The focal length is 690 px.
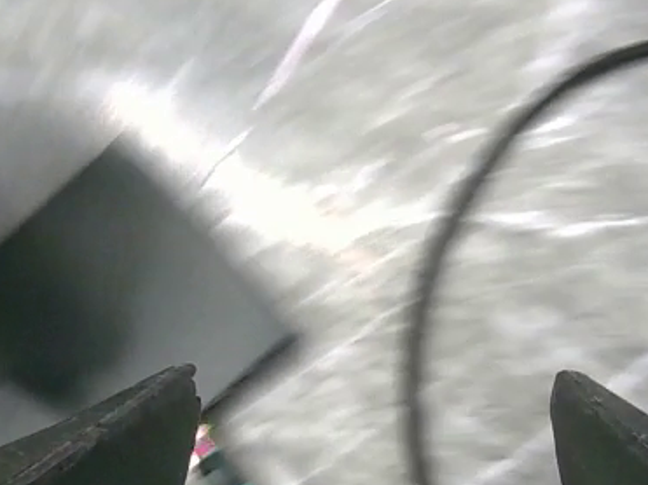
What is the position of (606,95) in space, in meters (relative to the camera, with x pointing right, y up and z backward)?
(0.116, 0.061, -0.277)

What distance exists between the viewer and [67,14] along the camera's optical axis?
0.311 m

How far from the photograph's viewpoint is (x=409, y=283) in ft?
0.898

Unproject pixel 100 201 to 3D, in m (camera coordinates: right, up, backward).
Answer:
(-0.083, 0.015, -0.268)

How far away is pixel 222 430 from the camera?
10.74 inches

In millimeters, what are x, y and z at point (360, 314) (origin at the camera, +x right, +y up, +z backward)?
(15, -29, -274)

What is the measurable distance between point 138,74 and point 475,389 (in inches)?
7.52

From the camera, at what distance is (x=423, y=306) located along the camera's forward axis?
271 mm

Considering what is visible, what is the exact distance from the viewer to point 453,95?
0.285 metres

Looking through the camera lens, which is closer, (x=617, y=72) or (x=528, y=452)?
(x=528, y=452)

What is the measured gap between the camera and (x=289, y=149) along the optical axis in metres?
0.289

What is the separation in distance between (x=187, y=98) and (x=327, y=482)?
167 millimetres

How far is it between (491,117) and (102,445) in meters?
0.220

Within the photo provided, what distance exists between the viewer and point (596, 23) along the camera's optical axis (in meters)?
0.283

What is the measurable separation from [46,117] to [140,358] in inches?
4.58

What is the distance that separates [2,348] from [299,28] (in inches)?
6.75

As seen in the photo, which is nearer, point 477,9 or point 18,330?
point 18,330

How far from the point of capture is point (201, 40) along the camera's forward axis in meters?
0.302

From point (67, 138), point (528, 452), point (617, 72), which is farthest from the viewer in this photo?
point (67, 138)

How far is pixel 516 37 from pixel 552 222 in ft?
0.260

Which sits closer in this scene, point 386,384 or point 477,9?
point 386,384

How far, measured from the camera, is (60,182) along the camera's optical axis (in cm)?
29.9

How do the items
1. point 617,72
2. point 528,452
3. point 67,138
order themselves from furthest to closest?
point 67,138 → point 617,72 → point 528,452
